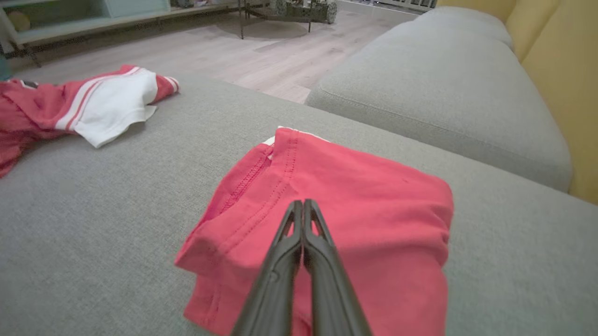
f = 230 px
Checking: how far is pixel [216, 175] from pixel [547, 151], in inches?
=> around 21.7 in
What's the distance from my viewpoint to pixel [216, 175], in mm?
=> around 233 mm
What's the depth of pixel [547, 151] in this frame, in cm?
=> around 39.6 cm
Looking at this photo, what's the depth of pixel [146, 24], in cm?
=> around 206.5 cm
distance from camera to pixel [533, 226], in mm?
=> around 211 mm
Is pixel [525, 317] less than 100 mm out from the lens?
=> no
